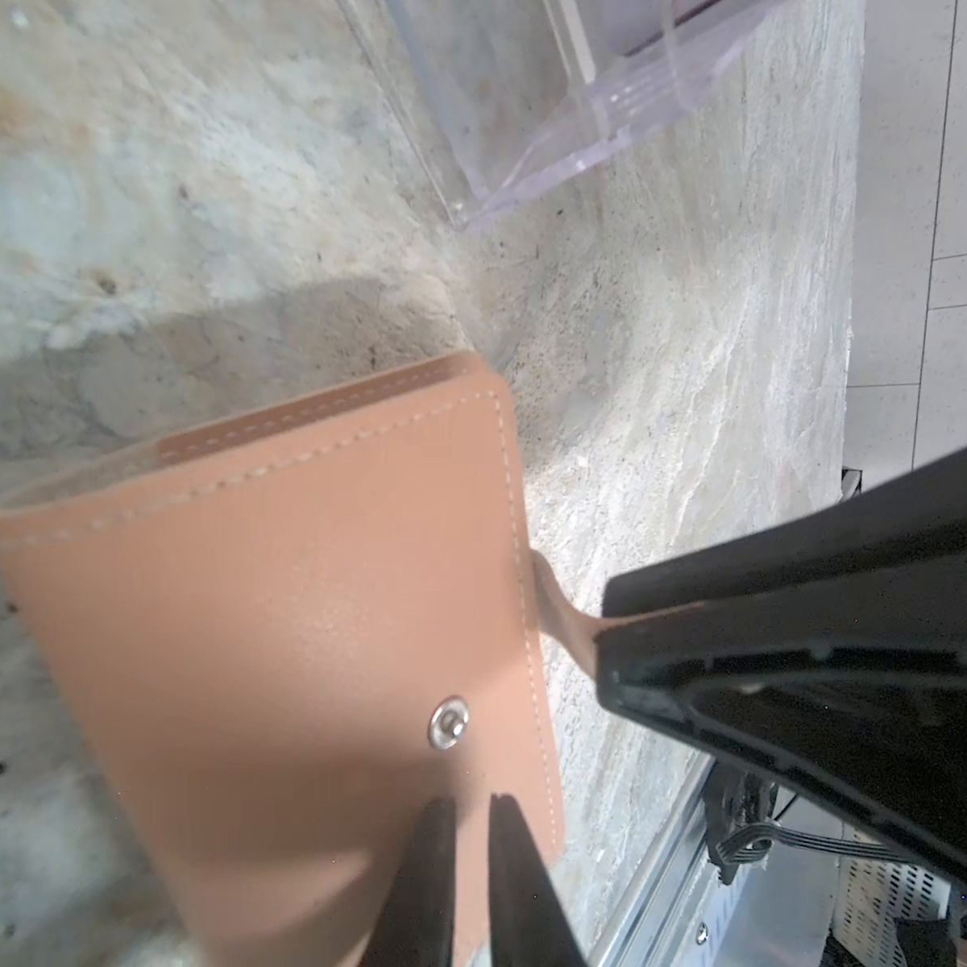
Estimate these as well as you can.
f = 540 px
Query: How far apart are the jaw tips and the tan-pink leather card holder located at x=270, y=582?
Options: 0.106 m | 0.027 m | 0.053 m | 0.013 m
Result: 0.053 m
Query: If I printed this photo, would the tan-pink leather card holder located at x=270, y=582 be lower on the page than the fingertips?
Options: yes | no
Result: no
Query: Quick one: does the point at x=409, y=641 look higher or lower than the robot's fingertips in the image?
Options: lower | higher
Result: higher
